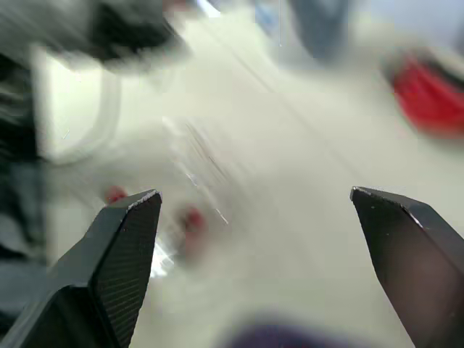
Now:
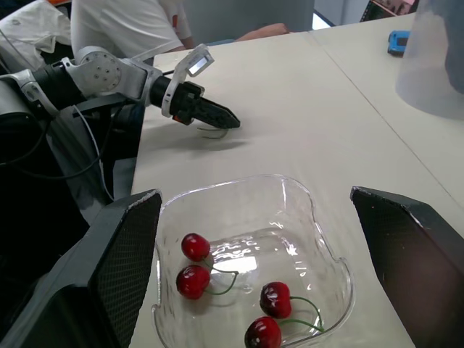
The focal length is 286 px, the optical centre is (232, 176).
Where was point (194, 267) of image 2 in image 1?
hidden
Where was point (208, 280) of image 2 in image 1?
hidden
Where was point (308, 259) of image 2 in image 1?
[213, 190]
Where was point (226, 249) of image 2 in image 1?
hidden
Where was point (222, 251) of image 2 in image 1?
hidden
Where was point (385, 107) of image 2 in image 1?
[260, 70]
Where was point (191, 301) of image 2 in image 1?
hidden
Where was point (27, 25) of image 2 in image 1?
out of view
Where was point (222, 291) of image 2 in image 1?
hidden
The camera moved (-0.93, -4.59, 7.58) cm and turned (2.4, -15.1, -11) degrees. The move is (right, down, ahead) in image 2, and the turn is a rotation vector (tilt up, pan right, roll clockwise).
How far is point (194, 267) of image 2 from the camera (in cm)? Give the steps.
In image 1: hidden, so can't triangulate
Estimated depth ≈ 28.5 cm
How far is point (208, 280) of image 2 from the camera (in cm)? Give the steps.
In image 1: hidden, so can't triangulate
Estimated depth ≈ 28.3 cm
